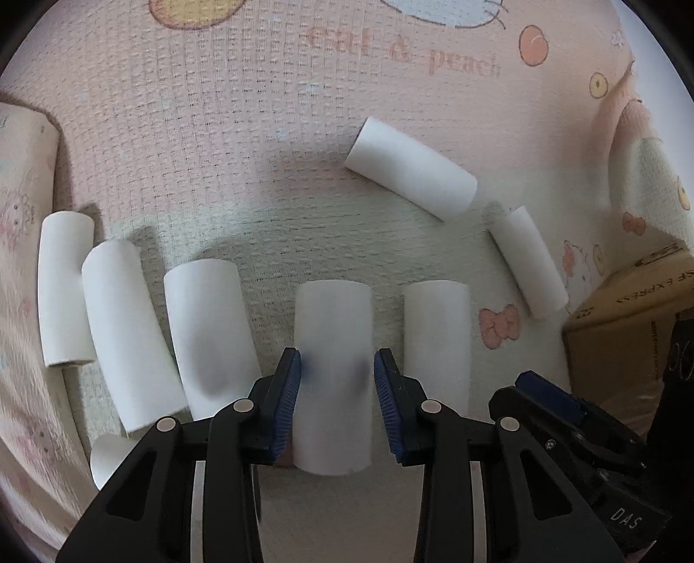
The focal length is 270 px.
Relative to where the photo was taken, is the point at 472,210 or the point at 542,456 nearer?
the point at 542,456

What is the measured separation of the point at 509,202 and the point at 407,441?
259mm

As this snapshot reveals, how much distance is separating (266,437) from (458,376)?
4.53 inches

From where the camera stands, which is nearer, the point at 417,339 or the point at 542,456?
the point at 542,456

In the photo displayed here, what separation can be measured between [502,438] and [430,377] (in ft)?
0.26

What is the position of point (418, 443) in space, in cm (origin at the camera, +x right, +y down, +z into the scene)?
(2.0, 4.3, 6.3)

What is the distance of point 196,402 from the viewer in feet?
0.34

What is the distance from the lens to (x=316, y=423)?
107 millimetres

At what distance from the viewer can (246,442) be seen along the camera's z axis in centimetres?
6.1

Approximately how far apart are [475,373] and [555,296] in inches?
3.92

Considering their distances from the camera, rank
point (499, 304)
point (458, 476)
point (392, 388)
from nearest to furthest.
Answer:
point (458, 476) < point (392, 388) < point (499, 304)

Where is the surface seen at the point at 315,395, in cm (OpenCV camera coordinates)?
(-1.4, 4.7, 11.1)

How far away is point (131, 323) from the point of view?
4.02 inches

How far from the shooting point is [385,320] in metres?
0.17

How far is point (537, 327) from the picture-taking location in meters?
0.21

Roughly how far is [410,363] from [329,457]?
70mm

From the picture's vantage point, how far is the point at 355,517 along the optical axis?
0.13m

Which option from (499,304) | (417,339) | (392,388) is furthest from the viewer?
(499,304)

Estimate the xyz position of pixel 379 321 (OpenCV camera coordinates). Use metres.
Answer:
(0.021, 0.020, 0.167)

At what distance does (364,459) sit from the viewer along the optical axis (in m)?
0.11

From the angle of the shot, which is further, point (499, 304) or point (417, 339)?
point (499, 304)

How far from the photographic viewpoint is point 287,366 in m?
0.10
